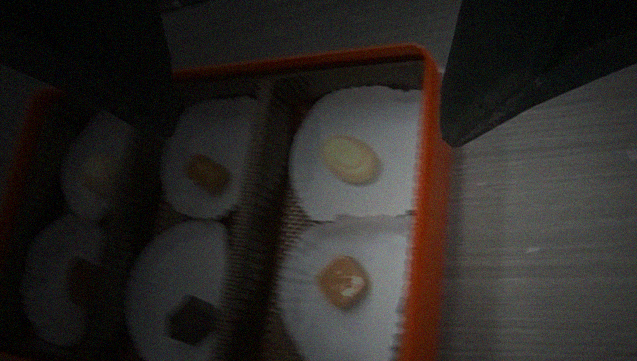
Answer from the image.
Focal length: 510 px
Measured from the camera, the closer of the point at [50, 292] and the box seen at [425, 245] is the box seen at [425, 245].
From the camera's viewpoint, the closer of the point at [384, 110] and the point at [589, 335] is the point at [589, 335].
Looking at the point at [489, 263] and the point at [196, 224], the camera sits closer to the point at [489, 263].
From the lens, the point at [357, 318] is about 28.3 cm away.
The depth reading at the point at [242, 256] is 28.5 cm.
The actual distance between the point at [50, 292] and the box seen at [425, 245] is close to 30.0 cm.
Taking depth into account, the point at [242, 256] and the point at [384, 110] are 12.3 cm apart.
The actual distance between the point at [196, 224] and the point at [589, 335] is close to 24.0 cm.
